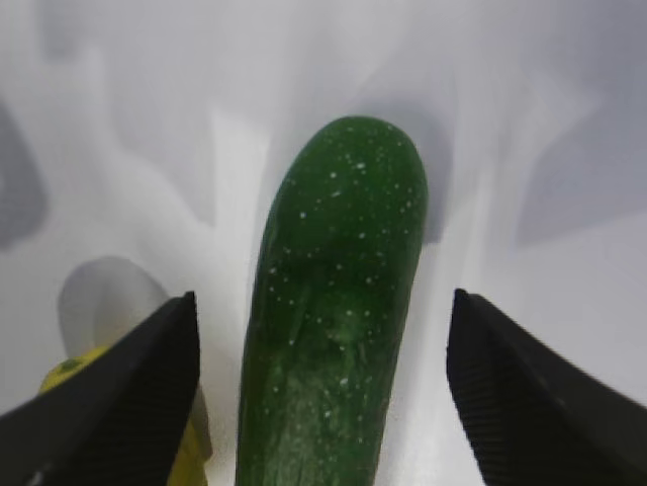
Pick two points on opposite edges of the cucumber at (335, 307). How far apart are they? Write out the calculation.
True span ≈ 3.8 cm
Edges: (254, 291), (403, 321)
Span in the image = √((403 − 254)² + (321 − 291)²) = 152 px
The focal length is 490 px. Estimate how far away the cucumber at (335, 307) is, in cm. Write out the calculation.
Depth = focal length × true span / span in the image = 490 × 3.8 / 152 = 12.2 cm
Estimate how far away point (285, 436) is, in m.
0.12
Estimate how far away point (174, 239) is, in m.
0.16
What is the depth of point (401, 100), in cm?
14.5
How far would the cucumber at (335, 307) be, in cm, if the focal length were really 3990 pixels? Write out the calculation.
Depth = focal length × true span / span in the image = 3990 × 3.8 / 152 = 99.8 cm
